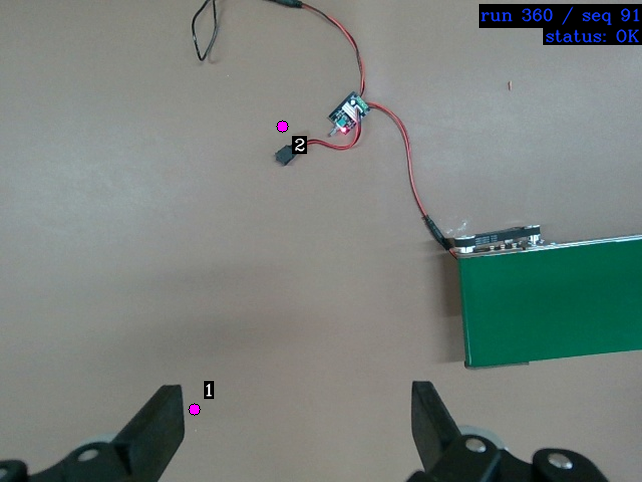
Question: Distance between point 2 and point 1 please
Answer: Around 46 cm

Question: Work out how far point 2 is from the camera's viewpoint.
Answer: Around 55 cm

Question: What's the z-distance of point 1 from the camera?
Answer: Around 62 cm

